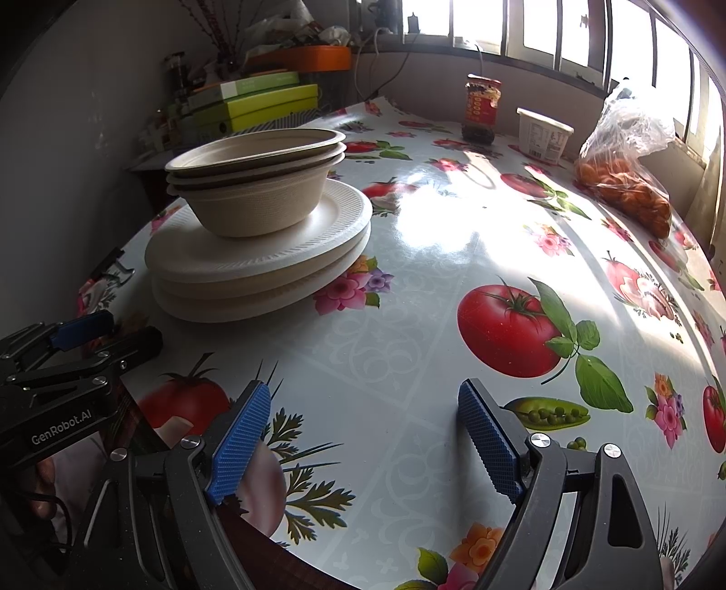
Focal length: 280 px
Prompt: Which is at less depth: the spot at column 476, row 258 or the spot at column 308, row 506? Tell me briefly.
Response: The spot at column 308, row 506 is nearer the lens.

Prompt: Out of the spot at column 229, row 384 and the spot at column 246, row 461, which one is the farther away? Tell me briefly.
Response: The spot at column 229, row 384 is more distant.

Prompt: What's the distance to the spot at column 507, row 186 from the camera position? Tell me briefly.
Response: 280 millimetres.

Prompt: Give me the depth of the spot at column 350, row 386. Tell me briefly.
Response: The camera is 125 millimetres from the spot at column 350, row 386.

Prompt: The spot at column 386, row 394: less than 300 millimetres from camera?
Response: Yes.

